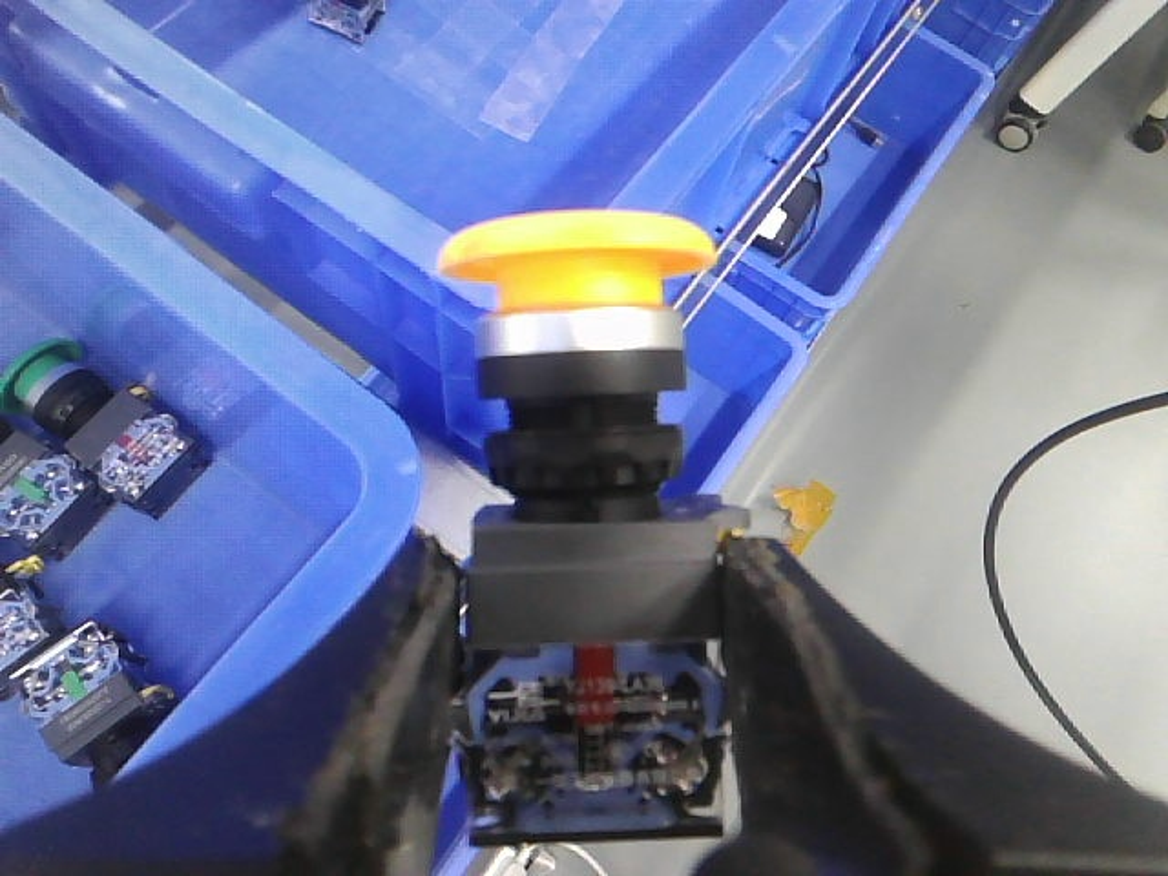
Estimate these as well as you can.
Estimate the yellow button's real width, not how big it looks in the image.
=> Approx. 12 mm.
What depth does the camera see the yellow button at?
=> Approx. 115 mm.
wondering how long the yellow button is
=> Approx. 38 mm.
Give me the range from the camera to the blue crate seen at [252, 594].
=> Approx. 367 mm.
